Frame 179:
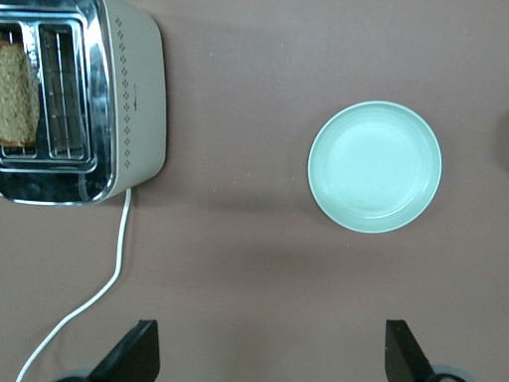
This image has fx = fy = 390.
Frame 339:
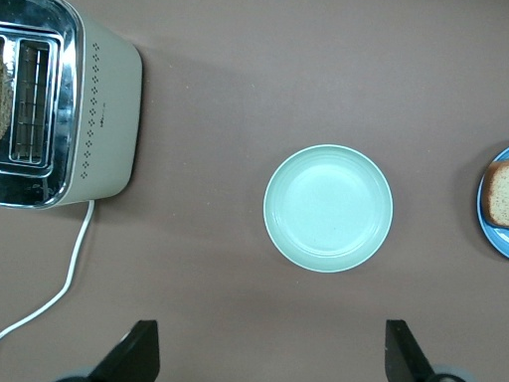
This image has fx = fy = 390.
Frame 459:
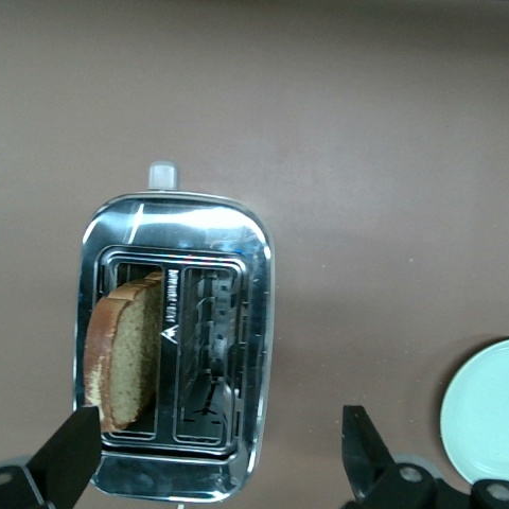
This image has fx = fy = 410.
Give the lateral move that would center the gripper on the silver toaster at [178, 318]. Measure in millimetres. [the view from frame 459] 45 to the left
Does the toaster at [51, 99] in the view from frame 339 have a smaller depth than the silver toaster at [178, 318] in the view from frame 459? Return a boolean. false
